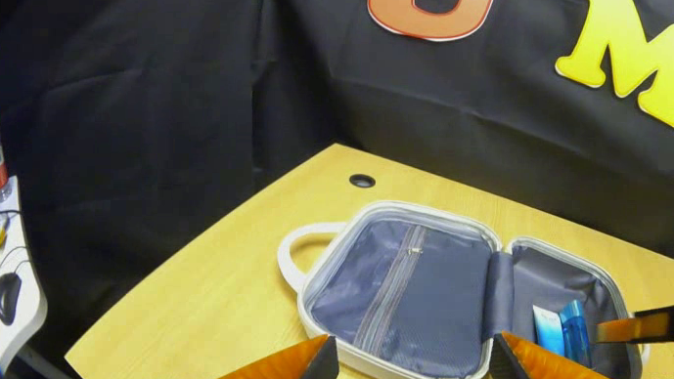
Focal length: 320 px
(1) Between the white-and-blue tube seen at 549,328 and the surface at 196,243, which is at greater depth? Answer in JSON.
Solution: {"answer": "surface at 196,243"}
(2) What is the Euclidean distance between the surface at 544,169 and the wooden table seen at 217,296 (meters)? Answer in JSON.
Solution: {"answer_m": 0.645}
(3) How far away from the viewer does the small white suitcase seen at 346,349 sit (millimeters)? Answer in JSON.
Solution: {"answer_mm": 245}
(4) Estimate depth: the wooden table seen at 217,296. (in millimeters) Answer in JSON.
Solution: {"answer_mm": 335}
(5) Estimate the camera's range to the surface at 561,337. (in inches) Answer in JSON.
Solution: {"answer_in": 11.1}
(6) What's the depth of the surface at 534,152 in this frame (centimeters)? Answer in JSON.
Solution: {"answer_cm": 54.7}
